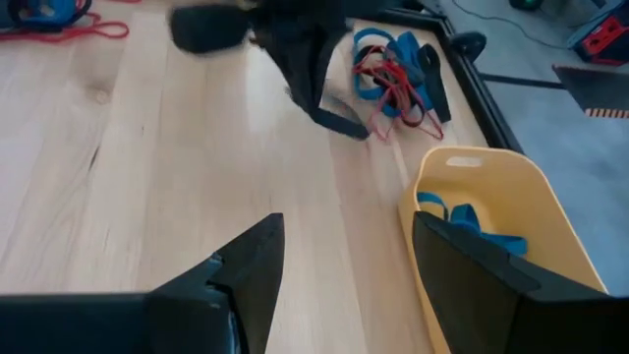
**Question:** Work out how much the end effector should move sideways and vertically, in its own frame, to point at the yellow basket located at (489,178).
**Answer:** In the tool frame, pointing the fingers straight at the yellow basket located at (489,178) calls for a shift of 7.2in to the right and 2.8in down.

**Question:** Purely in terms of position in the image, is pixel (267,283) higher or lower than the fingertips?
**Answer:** Pixel (267,283) is lower in the image.

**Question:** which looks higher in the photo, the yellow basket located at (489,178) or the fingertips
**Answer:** In the photo, the yellow basket located at (489,178) appears higher than the fingertips.

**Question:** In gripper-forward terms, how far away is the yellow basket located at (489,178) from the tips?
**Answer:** Measured along the approach axis, the fingertips are short of the yellow basket located at (489,178) by 9.1in.

